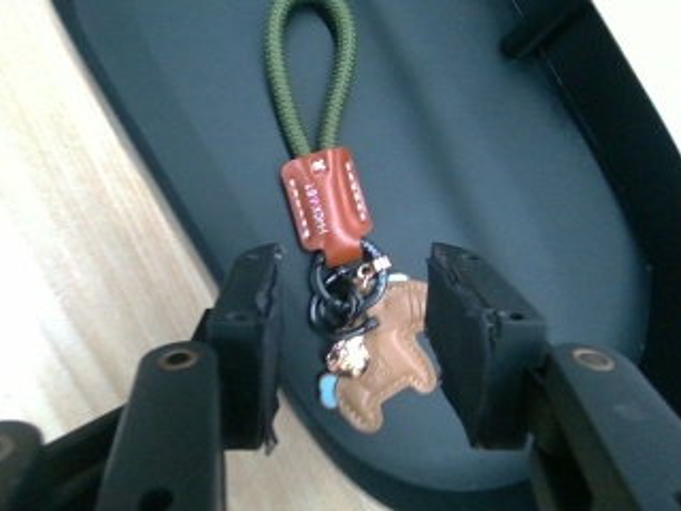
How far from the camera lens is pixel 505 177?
0.184 m

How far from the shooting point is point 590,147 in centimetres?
18.8

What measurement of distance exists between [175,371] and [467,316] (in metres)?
0.048

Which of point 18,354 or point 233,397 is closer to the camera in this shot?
point 233,397

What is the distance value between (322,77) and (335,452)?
0.450 ft

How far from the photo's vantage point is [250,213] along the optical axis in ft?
0.553

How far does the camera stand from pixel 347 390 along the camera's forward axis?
16.8 centimetres

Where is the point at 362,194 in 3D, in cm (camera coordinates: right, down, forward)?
(0.8, -2.2, 17.2)

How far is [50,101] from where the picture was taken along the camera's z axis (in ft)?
0.526

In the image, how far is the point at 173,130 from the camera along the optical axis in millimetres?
166

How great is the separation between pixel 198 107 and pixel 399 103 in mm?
75

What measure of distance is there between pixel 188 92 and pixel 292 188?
0.053 meters

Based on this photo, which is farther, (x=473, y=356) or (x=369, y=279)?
(x=369, y=279)

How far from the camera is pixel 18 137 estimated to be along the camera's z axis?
15.8 cm

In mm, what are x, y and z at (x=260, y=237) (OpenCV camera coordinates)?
(-29, -7, 169)

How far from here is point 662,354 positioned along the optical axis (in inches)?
7.12

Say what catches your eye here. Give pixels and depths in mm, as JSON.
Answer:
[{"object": "keychain", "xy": [335, 218], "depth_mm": 164}, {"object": "dark tray", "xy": [524, 137], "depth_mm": 186}]
